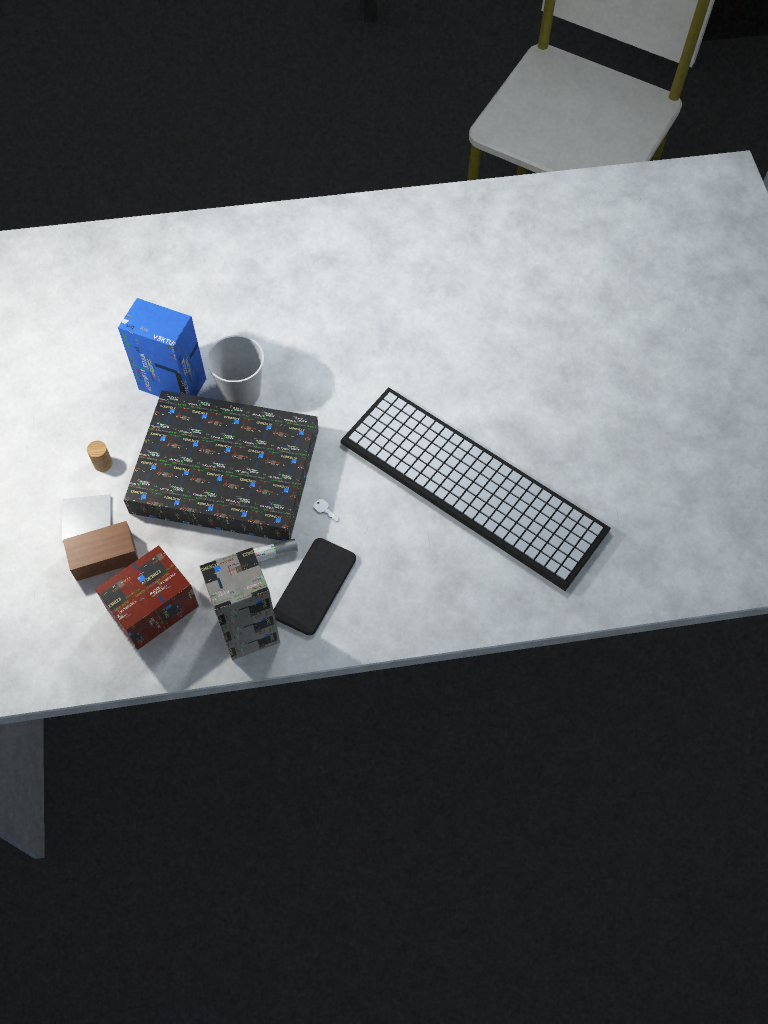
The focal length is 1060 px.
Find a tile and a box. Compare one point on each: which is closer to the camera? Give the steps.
Tile: pixel (85, 514), depth ≈ 166.7 cm
Box: pixel (241, 602), depth ≈ 140.5 cm
Compare the depths: 140.5 < 166.7
Closer: box
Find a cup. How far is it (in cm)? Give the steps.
Pixel: (235, 366)
Edge pixels: (230, 401), (237, 335)
Apparent size = √((237 − 230)² + (401 − 335)²) = 66 px
True size ≈ 10.8 cm
Distance = focal length × true size ÷ apparent size = 1060 × 10.8 ÷ 66 = 173.5 cm
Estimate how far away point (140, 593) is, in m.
1.53
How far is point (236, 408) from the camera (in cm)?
171.6
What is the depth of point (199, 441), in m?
1.69
